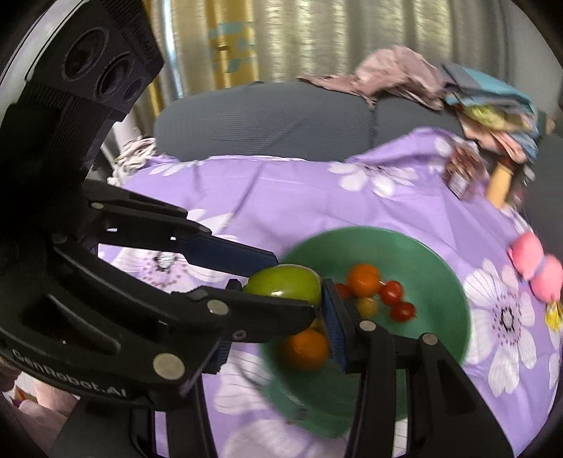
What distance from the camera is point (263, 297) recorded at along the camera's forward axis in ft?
0.25

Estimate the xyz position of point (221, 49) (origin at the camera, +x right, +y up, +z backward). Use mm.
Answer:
(-282, 829, -699)

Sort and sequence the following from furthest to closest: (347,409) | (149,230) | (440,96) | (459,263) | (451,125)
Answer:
(451,125) → (440,96) → (459,263) → (347,409) → (149,230)

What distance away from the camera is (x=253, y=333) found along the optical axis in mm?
66

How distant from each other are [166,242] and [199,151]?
63.6cm

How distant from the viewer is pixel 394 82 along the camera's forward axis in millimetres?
392

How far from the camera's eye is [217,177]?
50.1 cm

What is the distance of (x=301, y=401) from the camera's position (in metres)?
0.11

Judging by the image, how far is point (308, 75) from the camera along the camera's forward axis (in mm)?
533

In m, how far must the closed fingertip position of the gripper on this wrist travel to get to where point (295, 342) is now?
0.08

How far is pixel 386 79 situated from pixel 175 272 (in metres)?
0.62

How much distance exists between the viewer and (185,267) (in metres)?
0.30

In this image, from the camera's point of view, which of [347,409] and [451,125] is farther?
[451,125]

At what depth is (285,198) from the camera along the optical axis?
1.352 ft

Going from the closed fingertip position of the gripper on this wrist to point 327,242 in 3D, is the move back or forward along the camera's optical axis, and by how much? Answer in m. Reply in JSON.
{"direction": "forward", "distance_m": 0.109}

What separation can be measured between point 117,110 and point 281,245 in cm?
24.8

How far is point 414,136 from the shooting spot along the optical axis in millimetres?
423

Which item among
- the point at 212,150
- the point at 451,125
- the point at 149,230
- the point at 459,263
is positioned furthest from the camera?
the point at 212,150

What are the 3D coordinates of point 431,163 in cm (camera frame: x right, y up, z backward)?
(39.9, 18.1, -46.2)

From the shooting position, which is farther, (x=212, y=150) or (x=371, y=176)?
(x=212, y=150)

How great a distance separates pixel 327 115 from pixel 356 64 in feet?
1.64

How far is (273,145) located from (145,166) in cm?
49.8

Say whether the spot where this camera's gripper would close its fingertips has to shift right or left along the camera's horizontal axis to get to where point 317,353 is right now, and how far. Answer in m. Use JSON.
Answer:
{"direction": "right", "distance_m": 0.030}

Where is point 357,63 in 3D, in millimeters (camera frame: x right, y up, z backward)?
(325, 731, -692)

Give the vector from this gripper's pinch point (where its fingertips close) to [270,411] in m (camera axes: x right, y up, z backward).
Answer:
(-0.011, -0.113, -0.003)

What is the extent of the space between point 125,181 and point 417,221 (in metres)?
0.93

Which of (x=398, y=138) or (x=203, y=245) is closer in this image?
(x=203, y=245)
